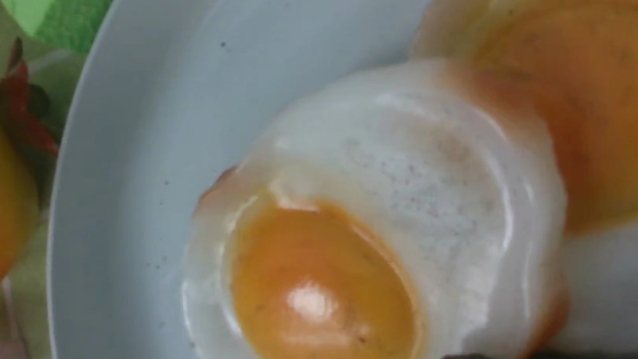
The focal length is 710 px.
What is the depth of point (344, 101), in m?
0.11
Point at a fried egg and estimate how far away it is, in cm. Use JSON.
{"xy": [369, 266], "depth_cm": 10.4}
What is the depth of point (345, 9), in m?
0.14
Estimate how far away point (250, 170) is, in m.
0.12
